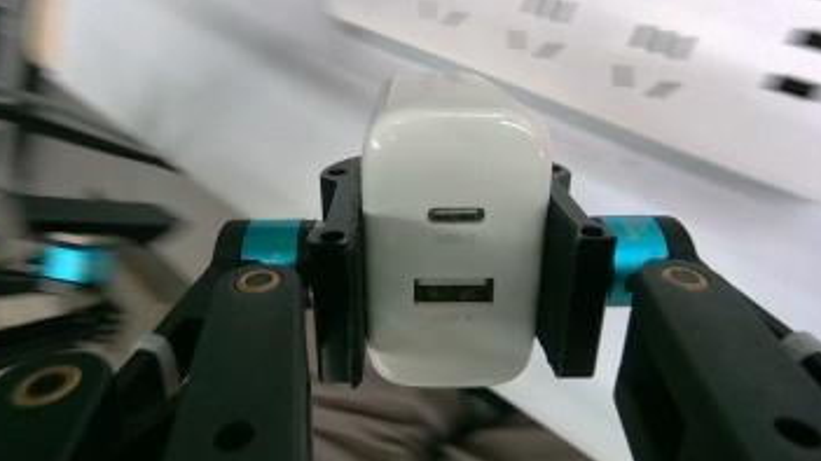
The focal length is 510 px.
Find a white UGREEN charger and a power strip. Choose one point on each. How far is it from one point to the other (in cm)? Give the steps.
White UGREEN charger: pixel (457, 162), depth ≈ 9.0 cm
Power strip: pixel (691, 26), depth ≈ 16.3 cm
Gap in the image plane ≈ 9.9 cm
Depth gap = 16.3 − 9.0 = 7.3 cm
Total distance = √(gap in the image plane² + depth gap²) = √(9.9² + 7.3²) = 12.3 cm
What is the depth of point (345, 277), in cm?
8.3
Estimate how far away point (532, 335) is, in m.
0.100
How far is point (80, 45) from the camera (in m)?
0.405
